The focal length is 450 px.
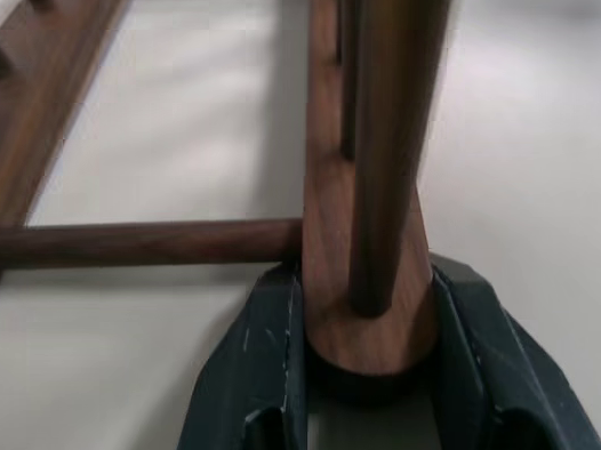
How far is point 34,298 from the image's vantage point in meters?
0.105

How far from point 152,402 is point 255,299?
1.28 inches

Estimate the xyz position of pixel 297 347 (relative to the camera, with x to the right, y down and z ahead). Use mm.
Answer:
(0, 19, 70)

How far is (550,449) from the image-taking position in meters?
0.054

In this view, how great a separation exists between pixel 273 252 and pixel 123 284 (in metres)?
0.036

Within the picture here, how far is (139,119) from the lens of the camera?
14.5 centimetres

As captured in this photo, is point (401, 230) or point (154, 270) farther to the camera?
point (154, 270)

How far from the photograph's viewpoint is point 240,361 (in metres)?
0.065

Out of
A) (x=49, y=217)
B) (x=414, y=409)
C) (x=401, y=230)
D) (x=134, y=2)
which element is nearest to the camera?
(x=401, y=230)

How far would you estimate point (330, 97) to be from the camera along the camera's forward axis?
0.114 meters

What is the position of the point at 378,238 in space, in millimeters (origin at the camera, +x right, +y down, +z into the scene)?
(11, 2, 65)

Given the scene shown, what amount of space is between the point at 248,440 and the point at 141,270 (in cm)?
5.8

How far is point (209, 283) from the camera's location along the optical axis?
101 mm

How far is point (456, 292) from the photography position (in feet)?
0.239

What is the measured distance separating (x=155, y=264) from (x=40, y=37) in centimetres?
9.8

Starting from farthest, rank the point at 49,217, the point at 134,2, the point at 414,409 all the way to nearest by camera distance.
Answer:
the point at 134,2 → the point at 49,217 → the point at 414,409

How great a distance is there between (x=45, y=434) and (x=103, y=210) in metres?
0.057

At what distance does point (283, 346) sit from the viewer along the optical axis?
0.216ft

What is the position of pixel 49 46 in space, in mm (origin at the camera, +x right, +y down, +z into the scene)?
(-79, -57, 145)

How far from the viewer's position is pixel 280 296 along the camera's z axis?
7.7 cm

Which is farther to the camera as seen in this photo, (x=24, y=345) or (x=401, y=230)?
(x=24, y=345)

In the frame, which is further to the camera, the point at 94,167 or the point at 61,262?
the point at 94,167

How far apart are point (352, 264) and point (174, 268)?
0.047m
